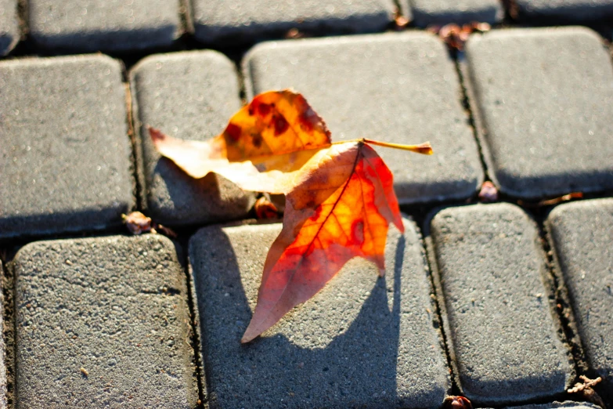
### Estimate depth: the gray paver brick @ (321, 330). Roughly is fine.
402 mm, roughly.

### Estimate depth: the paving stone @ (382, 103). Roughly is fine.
461 mm, roughly.

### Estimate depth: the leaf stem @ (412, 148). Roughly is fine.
394 mm, roughly.

